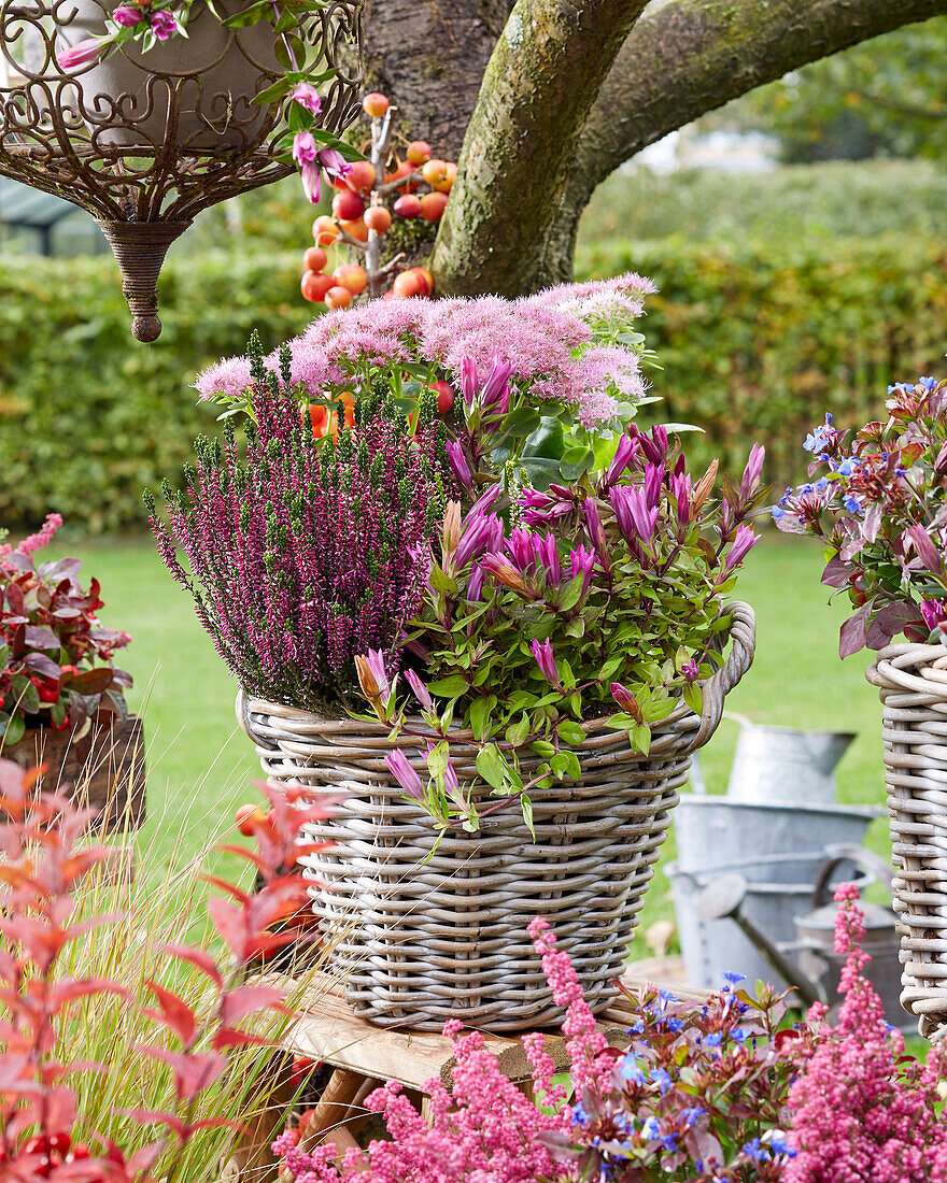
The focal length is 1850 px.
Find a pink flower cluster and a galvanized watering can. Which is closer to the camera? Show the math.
Pink flower cluster: at (476, 338), depth ≈ 148.8 cm
Galvanized watering can: at (818, 934), depth ≈ 245.8 cm
Depths: 148.8 < 245.8
Closer to the camera: pink flower cluster
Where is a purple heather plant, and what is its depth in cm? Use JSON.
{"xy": [308, 543], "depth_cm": 143.2}
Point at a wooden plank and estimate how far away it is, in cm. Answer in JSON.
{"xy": [428, 1048], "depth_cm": 146.2}
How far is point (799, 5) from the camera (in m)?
1.989
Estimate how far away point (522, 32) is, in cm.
164.3
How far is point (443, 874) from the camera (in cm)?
144.4
